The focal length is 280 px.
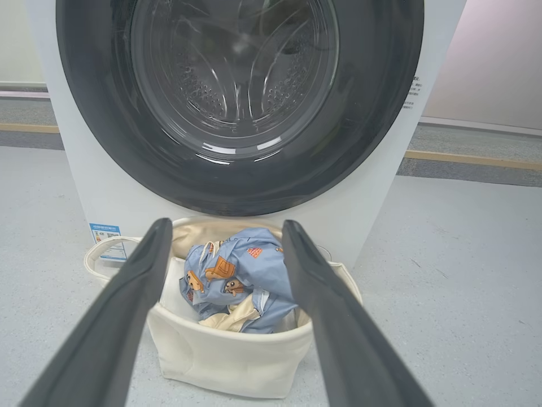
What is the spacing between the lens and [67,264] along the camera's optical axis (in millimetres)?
679

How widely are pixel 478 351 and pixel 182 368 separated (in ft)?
2.07

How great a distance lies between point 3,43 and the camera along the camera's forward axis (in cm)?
113.4

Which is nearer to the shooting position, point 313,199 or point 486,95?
point 313,199

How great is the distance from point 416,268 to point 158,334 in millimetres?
721

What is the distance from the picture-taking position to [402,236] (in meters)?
0.94

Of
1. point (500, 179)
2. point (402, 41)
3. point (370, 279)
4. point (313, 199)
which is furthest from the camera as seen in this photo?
point (500, 179)

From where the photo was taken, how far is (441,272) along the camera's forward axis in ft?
2.76

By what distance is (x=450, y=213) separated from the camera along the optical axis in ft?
3.58

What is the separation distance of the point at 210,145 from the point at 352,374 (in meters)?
0.47

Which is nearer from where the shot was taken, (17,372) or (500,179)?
(17,372)

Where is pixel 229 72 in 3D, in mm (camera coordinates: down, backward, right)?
(-213, -443, -67)

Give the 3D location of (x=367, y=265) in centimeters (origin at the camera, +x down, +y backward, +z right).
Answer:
(17.2, -81.3, 26.4)

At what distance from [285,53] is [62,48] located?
12.63 inches

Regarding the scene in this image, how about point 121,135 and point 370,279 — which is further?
point 370,279

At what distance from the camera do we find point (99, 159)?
0.49 m

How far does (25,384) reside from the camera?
1.457ft

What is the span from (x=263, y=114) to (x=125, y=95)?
227mm

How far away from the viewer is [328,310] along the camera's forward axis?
0.07 meters

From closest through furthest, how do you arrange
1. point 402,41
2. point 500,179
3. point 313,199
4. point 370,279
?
point 402,41 → point 313,199 → point 370,279 → point 500,179

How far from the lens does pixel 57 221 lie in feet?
2.64

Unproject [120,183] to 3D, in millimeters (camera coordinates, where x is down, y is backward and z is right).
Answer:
(-39, -519, -296)

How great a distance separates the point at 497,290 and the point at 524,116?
1.15 m
